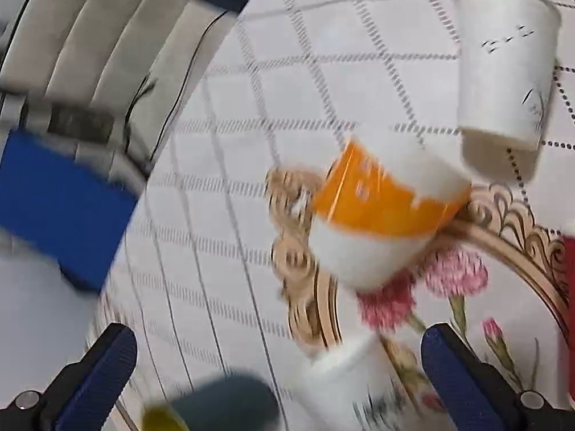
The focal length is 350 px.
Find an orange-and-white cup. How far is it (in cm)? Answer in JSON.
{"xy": [382, 212], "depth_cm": 16.7}
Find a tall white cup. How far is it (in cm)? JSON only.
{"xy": [505, 64], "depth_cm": 13.7}
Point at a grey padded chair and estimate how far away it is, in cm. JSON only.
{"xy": [103, 25], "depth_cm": 69.7}
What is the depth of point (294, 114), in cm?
27.1
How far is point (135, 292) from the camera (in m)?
0.38
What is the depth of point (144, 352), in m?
0.38
